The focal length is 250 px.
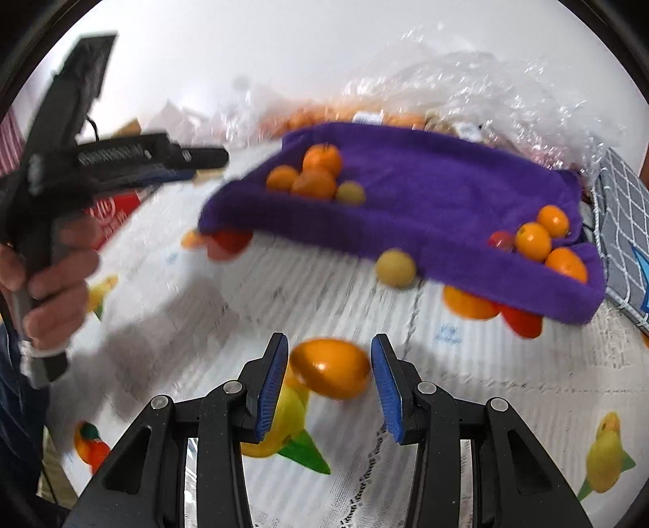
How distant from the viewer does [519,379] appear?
108mm

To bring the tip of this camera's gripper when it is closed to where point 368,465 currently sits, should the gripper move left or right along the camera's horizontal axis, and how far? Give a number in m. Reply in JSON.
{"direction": "right", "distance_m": 0.019}

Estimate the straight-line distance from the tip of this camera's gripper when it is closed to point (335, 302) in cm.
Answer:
4.0

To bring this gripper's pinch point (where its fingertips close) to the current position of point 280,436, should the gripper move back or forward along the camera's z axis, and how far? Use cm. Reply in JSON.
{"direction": "back", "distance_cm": 2.0}

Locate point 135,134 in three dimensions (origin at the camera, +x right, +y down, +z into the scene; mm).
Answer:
(-96, -70, 81)

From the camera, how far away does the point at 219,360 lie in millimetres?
143

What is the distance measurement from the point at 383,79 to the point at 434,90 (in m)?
0.09

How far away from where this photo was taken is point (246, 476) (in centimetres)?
9.5

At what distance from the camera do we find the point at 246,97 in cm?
33.5

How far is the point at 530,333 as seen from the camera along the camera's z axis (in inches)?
4.94

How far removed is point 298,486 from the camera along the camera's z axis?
0.300ft

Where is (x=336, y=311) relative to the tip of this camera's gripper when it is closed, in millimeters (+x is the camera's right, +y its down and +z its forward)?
(4, -14, 30)

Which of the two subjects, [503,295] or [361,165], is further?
[361,165]

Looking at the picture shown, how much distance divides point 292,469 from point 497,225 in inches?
9.42

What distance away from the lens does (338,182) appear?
253 mm

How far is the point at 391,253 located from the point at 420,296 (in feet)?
0.12

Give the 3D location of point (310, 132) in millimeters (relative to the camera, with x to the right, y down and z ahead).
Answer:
(-24, -187, 289)

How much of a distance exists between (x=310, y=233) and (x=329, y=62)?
0.41 meters

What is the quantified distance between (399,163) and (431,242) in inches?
6.66

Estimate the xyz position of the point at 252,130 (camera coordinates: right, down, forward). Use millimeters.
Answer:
(-124, -239, 349)

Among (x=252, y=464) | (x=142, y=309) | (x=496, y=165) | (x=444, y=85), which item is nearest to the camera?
(x=252, y=464)

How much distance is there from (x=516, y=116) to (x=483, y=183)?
0.17 m

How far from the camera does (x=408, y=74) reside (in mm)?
305

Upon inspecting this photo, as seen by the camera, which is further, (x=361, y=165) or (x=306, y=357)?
(x=361, y=165)

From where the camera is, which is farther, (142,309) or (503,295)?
(142,309)

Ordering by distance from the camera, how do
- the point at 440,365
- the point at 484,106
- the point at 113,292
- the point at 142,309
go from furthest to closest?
the point at 484,106 > the point at 113,292 > the point at 142,309 > the point at 440,365

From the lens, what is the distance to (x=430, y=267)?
6.15 inches
